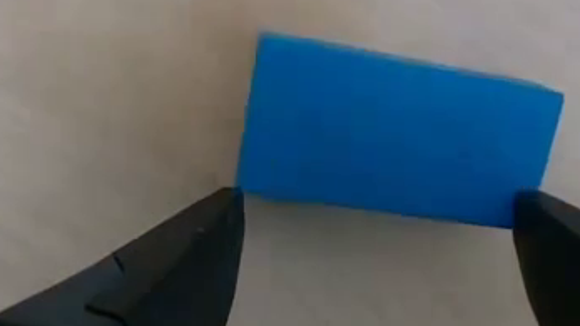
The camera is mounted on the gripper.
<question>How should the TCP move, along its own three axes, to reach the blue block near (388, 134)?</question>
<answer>Right by 0.0 cm / up by 1.9 cm / back by 0.9 cm.</answer>
